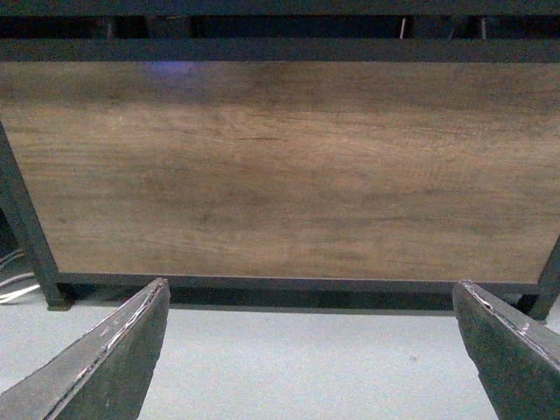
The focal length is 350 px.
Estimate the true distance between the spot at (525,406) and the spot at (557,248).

About 0.676 meters apart.

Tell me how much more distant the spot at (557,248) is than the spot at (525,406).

by 0.523 meters

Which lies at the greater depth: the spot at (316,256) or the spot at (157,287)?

Farther: the spot at (316,256)

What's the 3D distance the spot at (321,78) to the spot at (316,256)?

Just about 0.312 meters.

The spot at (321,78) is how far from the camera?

Looks like 0.464 meters.

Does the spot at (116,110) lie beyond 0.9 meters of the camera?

No.

